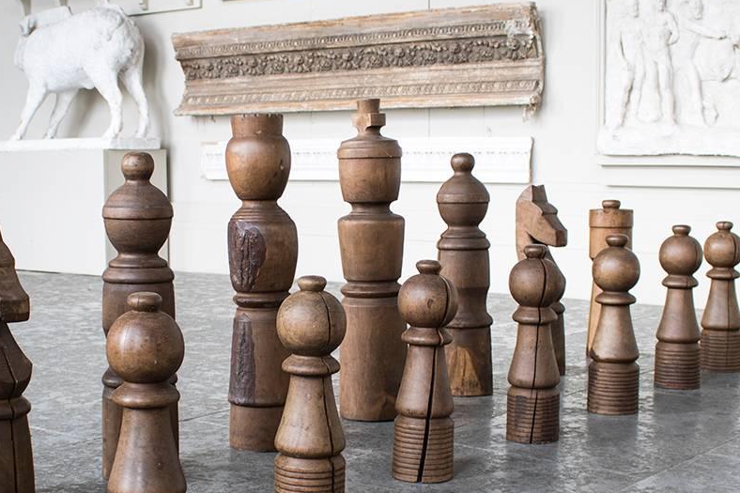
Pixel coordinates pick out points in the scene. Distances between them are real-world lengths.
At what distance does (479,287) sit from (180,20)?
5.79 m

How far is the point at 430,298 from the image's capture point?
2599mm

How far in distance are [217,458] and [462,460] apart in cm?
57

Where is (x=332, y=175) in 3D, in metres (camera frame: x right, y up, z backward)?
(-0.24, 0.46, -7.95)

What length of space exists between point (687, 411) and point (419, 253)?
14.1ft

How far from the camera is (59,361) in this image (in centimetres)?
435

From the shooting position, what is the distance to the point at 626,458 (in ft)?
9.29

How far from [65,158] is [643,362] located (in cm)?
539

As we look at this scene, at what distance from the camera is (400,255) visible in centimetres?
319

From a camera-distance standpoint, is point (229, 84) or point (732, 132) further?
point (229, 84)

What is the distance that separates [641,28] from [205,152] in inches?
130

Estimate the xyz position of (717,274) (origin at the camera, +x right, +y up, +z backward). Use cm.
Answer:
(112, -9, -402)

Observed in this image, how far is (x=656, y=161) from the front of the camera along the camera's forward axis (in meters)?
6.66

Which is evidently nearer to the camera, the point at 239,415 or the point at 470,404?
the point at 239,415

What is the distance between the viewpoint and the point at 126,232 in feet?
8.51

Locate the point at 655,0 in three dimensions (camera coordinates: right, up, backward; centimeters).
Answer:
(150, 130, -663)

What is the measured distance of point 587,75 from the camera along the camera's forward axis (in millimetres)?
6981

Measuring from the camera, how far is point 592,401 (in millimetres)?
3349

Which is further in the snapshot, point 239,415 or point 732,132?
point 732,132

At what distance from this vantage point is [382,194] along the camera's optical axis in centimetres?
312

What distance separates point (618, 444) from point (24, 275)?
6101 millimetres

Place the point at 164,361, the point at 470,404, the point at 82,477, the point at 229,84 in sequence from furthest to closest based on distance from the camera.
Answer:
the point at 229,84, the point at 470,404, the point at 82,477, the point at 164,361

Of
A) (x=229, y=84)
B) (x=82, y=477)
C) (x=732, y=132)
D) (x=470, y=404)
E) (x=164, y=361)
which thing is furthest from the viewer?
(x=229, y=84)
